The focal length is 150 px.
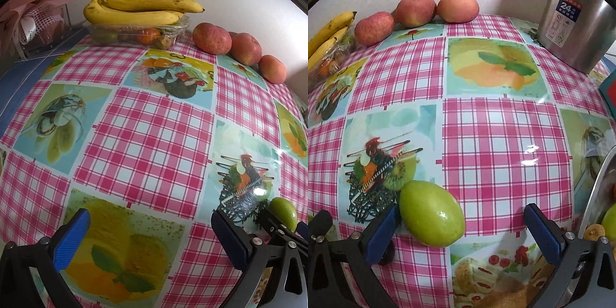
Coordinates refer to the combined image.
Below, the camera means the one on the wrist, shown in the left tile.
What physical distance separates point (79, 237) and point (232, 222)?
0.108 meters

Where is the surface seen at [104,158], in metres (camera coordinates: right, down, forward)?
(-0.048, 0.005, 0.137)

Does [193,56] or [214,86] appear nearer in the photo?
[214,86]

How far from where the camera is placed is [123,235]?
0.114 meters

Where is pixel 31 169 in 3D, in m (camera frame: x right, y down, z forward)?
(-0.144, 0.014, 0.126)

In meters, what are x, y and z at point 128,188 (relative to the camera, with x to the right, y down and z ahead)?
(-0.024, 0.032, 0.129)

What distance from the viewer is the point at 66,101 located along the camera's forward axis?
160 mm

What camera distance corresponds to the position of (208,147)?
0.150m

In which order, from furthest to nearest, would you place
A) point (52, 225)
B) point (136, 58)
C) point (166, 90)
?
point (136, 58) > point (166, 90) > point (52, 225)

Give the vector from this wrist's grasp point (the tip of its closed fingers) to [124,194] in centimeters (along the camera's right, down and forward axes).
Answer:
(-2.3, -0.9, 0.0)

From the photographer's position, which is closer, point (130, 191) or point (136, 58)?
point (130, 191)

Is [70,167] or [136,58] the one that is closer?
[70,167]

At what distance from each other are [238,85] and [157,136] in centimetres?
17.5

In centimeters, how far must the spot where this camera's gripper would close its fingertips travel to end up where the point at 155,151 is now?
5.1

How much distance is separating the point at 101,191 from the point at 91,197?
1.2 cm

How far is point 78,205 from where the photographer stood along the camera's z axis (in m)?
0.119

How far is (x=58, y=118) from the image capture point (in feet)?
0.493

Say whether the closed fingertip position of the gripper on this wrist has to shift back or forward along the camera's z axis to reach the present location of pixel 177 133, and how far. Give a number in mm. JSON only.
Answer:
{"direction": "forward", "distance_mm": 26}

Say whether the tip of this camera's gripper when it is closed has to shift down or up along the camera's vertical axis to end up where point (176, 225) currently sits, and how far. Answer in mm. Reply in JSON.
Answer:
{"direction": "down", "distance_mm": 20}

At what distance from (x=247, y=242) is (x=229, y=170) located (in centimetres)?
9.4

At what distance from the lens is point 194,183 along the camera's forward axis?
13.6 centimetres

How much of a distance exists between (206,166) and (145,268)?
0.389 ft

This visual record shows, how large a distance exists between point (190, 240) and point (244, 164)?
0.346 ft

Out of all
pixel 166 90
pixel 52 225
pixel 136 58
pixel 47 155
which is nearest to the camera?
pixel 52 225

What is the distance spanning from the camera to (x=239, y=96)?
18.4 centimetres

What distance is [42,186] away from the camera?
12.1 cm

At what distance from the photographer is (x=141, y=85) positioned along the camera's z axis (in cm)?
17.2
